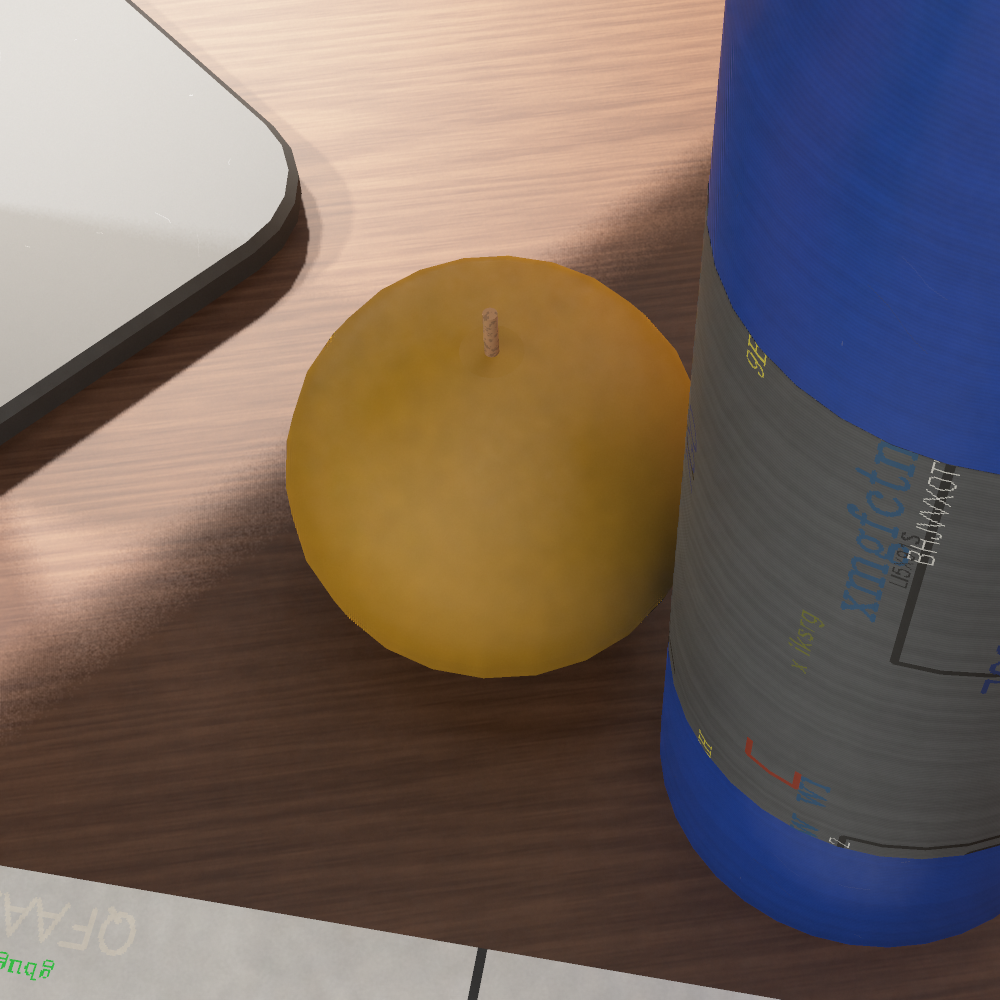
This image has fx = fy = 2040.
From the viewpoint of this photo, point [469, 913] is thirty-six centimetres away.
With point [839, 461] set to zero depth, point [474, 249] sits at twenty centimetres.
Point [493, 300] is at a depth of thirty-five centimetres.
Judging by eye, point [732, 837] is thirty-four centimetres from the camera.
Of point [878, 704] and point [235, 780], the camera is farther from point [235, 780].
